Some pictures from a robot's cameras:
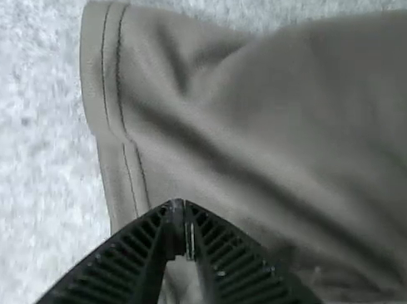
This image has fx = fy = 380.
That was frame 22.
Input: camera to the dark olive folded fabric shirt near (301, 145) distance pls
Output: It's 18.3 centimeters away.
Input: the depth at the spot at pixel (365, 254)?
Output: Around 19.7 centimeters.
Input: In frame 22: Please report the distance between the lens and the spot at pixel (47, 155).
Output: I'd say 19.2 centimeters.
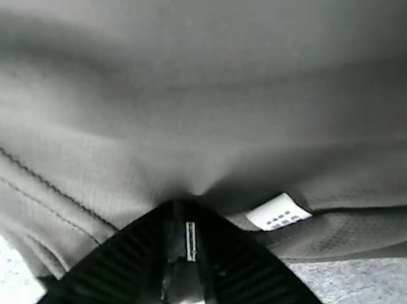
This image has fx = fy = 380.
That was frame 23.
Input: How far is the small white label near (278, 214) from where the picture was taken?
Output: It's about 14.6 centimeters away.
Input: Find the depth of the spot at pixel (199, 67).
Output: The camera is 10.9 centimeters from the spot at pixel (199, 67).
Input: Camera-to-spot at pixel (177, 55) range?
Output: The spot at pixel (177, 55) sits about 10.7 centimeters away.
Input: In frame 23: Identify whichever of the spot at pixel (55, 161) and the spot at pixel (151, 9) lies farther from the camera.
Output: The spot at pixel (55, 161) lies farther out.
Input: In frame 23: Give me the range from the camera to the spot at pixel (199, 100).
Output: Roughly 11.5 centimeters.
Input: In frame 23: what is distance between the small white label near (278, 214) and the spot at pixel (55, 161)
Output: 8.4 centimeters
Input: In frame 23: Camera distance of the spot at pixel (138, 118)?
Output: Estimated at 11.8 centimeters.
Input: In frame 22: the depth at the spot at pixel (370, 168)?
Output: Approximately 18.6 centimeters.
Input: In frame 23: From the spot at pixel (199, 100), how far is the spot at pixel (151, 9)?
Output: Somewhere around 3.0 centimeters.
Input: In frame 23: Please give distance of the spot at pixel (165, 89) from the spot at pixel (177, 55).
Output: About 1.1 centimeters.
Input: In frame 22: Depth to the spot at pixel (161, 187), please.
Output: I'd say 19.5 centimeters.
